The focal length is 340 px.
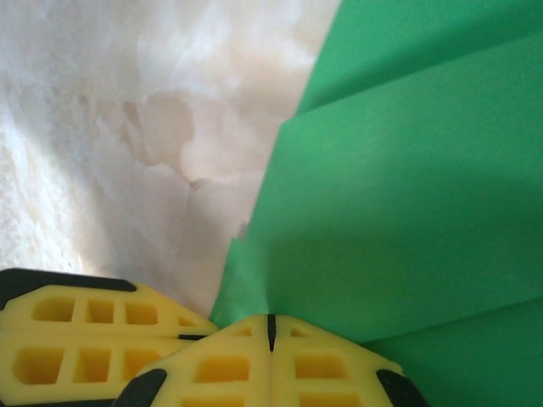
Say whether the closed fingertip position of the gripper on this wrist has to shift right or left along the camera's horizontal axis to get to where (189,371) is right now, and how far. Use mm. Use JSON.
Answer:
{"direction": "left", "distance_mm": 17}

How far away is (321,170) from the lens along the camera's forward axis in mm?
70

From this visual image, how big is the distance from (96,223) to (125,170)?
1.74 inches

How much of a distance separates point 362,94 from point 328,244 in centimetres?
3.2

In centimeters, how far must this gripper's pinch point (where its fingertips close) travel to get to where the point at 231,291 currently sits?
1.9

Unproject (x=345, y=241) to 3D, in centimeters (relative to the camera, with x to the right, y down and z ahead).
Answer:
(1.6, 0.7, 7.0)

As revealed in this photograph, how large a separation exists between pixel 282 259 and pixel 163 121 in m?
0.06

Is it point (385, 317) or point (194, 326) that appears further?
point (194, 326)

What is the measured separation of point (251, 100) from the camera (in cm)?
8.4

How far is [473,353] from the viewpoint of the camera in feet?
0.20

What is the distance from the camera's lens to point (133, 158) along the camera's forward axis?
4.90 inches

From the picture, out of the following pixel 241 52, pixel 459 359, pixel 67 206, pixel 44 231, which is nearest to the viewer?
pixel 459 359

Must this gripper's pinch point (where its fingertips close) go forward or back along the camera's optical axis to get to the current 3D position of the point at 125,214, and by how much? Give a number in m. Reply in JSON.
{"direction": "forward", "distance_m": 0.045}

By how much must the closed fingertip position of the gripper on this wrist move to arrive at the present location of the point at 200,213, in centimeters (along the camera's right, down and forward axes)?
(-2.3, -3.3, 1.4)

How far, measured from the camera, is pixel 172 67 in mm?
100

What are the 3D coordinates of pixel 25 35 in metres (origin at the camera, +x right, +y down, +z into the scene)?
(-0.120, -0.084, 0.161)

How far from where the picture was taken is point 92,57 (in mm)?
127

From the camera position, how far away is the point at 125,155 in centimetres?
12.8

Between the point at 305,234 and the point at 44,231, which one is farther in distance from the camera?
the point at 44,231

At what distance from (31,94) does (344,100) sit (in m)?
0.18

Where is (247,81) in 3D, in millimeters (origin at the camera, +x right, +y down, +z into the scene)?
(-6, -31, 83)

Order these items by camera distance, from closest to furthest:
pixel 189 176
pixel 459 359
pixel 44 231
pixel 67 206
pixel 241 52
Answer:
pixel 459 359 → pixel 241 52 → pixel 189 176 → pixel 67 206 → pixel 44 231

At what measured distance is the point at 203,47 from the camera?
0.296 ft

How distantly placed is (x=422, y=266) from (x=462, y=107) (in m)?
0.03

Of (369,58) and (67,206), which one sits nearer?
(369,58)

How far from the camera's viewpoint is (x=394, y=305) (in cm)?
6.6
